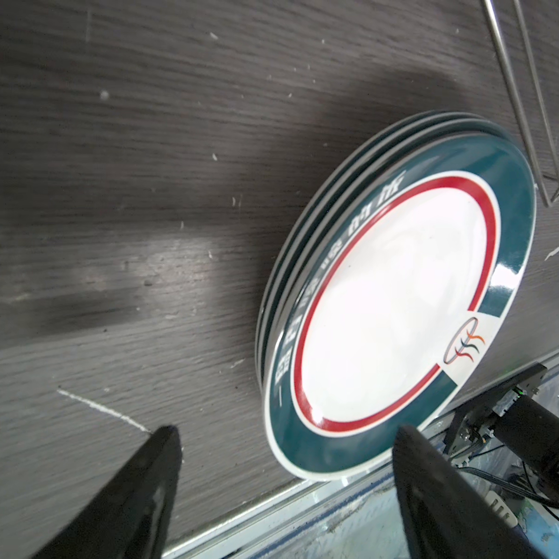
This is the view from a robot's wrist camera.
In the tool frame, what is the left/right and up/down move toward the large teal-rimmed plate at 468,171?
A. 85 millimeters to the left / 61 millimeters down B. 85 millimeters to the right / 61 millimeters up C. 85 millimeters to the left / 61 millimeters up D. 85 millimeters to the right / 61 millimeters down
B
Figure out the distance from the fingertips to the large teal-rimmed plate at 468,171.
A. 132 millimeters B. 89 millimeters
A
